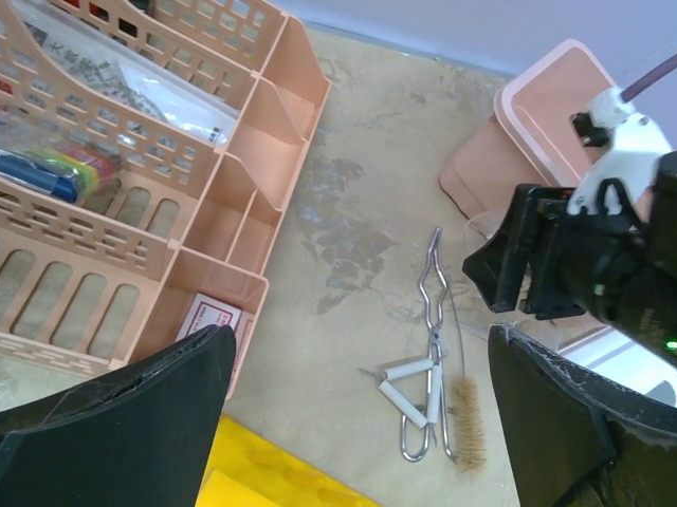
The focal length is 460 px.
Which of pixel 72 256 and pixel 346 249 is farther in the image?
pixel 346 249

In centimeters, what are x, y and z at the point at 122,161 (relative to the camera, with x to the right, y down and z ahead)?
(-16.9, -7.3, 37.5)

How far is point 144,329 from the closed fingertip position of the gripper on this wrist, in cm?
18.4

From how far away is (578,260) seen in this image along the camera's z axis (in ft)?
0.94

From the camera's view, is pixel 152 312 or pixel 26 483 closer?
pixel 26 483

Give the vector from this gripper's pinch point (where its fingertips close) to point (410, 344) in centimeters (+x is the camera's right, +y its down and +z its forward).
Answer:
(6.5, 6.4, 29.6)

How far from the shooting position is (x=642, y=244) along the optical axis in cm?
25.5

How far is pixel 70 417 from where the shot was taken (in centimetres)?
7.8

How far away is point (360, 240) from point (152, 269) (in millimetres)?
196

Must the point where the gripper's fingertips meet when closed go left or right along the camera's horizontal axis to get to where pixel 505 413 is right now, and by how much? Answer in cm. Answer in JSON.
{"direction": "right", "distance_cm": 4.0}

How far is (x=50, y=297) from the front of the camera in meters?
0.34

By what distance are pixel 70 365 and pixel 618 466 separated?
32.6cm

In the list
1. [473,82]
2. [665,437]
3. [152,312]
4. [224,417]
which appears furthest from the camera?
[473,82]

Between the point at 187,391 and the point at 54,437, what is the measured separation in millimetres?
46

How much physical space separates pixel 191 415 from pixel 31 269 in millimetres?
289

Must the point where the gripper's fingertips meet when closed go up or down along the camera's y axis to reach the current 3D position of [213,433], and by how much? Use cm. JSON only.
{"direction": "down", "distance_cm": 2.5}

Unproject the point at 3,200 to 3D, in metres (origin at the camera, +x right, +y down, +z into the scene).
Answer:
(-0.204, -0.033, 0.298)

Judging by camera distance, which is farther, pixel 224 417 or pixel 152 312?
pixel 224 417

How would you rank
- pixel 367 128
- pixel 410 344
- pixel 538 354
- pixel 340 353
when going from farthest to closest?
pixel 367 128, pixel 410 344, pixel 340 353, pixel 538 354

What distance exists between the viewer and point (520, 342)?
0.376ft

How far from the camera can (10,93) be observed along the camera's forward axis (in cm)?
34.4

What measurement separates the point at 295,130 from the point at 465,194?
20.6 cm

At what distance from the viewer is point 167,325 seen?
0.36m

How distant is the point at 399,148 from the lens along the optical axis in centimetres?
52.7

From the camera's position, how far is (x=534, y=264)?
1.036 feet

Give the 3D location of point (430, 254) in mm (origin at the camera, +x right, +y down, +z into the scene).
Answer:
(101, 1, 491)

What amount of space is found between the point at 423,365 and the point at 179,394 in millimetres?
355
